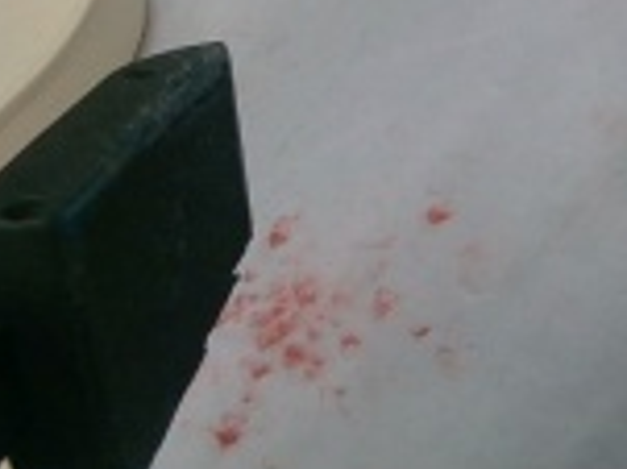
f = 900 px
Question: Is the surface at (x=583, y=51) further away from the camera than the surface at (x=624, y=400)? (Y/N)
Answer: Y.

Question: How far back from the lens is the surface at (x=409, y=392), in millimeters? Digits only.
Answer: 145

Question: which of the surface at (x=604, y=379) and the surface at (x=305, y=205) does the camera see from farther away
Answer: surface at (x=305, y=205)

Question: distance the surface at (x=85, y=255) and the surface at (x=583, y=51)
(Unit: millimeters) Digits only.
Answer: 109

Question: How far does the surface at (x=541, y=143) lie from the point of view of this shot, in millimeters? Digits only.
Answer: 151

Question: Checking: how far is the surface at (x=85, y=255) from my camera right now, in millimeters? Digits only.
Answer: 75

